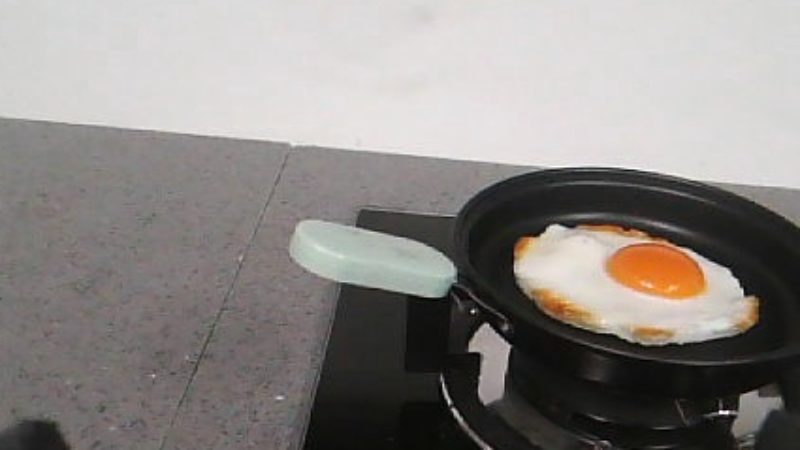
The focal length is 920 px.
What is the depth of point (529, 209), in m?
0.461
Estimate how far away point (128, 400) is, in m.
0.431
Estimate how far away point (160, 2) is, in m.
0.636
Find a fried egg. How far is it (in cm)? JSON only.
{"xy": [608, 279], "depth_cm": 40.4}
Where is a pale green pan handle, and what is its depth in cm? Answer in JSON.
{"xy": [339, 253], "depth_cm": 31.9}
